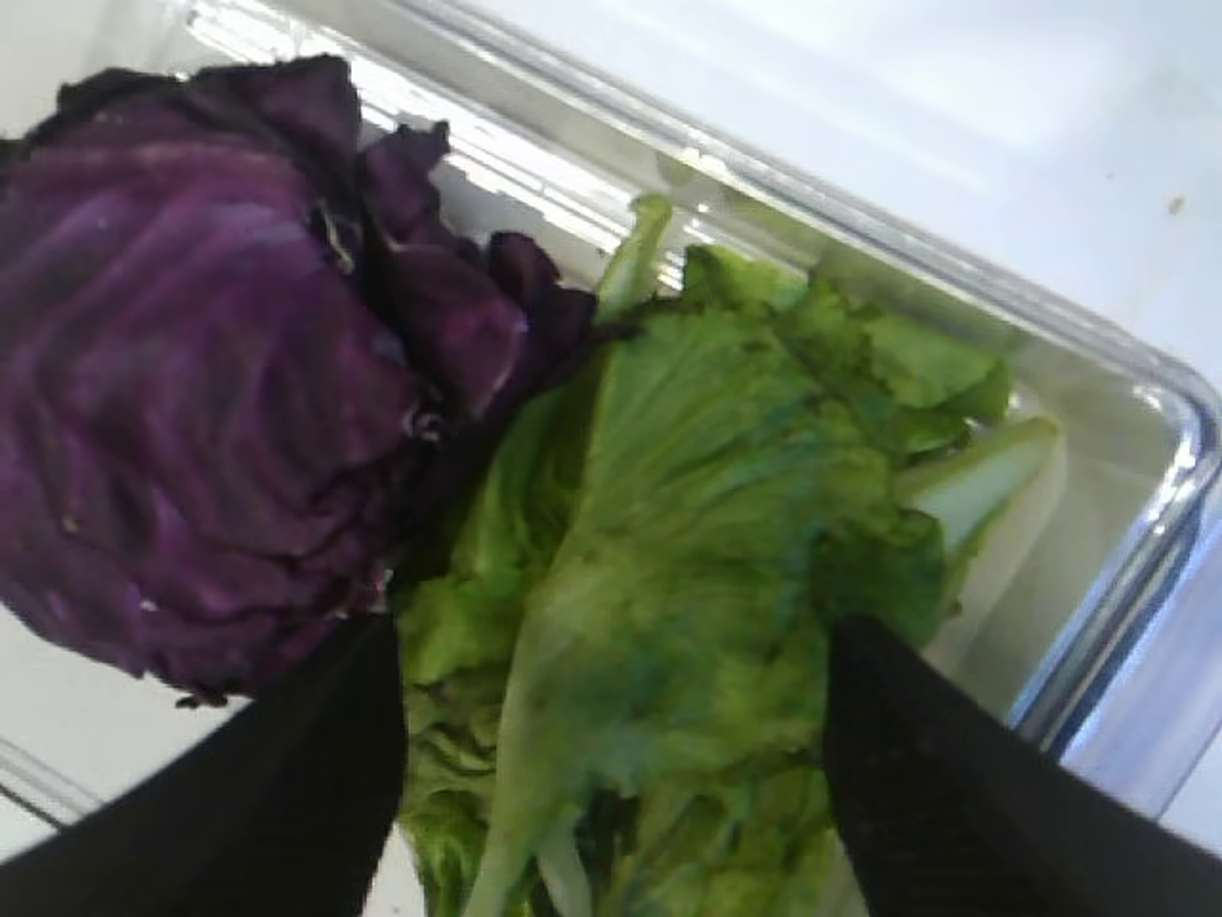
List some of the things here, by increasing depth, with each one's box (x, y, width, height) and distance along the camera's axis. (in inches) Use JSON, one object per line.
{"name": "purple cabbage", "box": [0, 57, 594, 642], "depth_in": 5.4}
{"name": "green lettuce", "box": [395, 201, 661, 716], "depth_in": 5.9}
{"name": "clear plastic container", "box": [0, 0, 1222, 820], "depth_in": 6.8}

